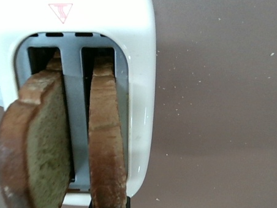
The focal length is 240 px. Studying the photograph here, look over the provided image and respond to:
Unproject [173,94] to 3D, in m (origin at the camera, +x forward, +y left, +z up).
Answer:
(0.360, -0.052, 0.013)

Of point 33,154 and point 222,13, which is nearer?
point 33,154

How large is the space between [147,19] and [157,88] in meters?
0.189

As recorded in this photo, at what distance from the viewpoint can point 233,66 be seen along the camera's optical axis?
34.7cm

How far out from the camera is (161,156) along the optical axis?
1.310ft

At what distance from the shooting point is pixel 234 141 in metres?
0.391

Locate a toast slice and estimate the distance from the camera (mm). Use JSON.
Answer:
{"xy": [106, 154], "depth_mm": 115}

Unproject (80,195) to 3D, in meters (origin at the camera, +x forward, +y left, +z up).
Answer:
(0.225, 0.057, -0.091)

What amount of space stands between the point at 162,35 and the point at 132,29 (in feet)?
0.553

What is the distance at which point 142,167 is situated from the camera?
0.218 meters

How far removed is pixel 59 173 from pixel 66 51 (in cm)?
9.7

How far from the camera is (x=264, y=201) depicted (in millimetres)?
439

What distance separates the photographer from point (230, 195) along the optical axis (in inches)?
17.06

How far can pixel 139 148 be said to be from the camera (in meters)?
0.208

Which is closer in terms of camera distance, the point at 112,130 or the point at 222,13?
the point at 112,130

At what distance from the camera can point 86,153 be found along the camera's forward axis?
214 mm

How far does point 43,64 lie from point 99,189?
12.8 centimetres

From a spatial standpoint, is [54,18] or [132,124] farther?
[132,124]
